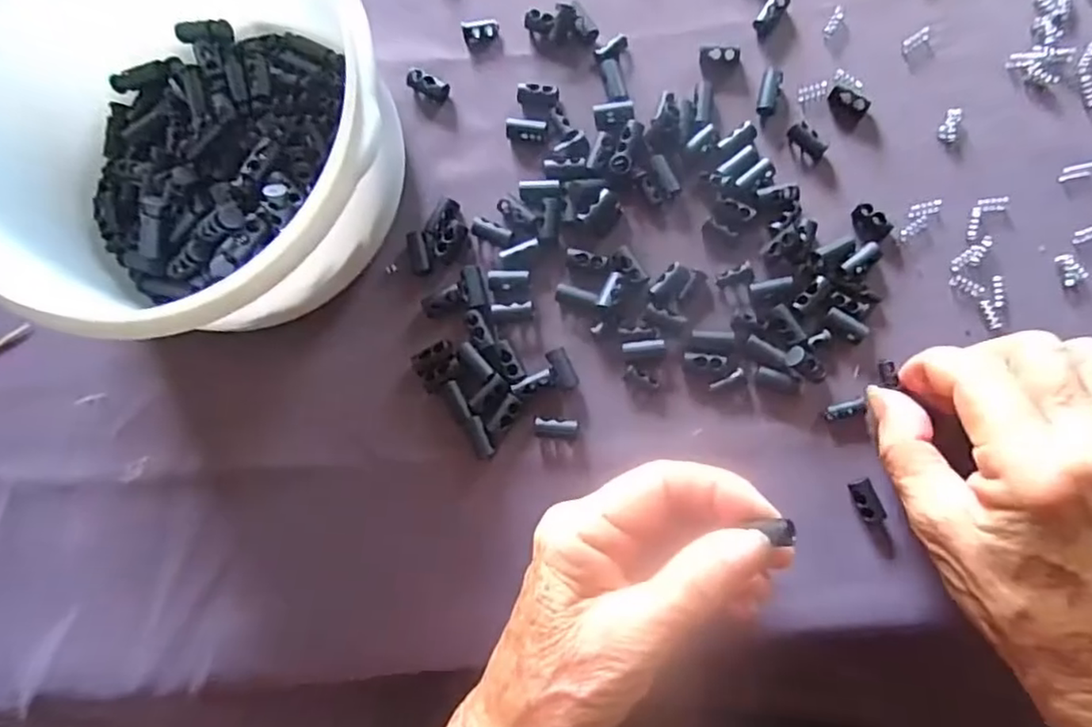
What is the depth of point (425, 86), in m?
0.28
